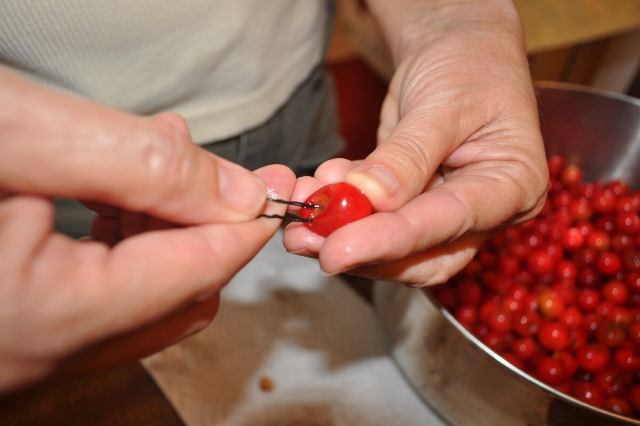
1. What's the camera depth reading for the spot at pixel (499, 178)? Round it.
The depth is 0.20 m.
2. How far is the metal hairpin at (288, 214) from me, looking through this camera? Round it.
Close to 0.19 m.
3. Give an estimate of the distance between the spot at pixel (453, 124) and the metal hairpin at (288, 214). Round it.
Close to 0.06 m.
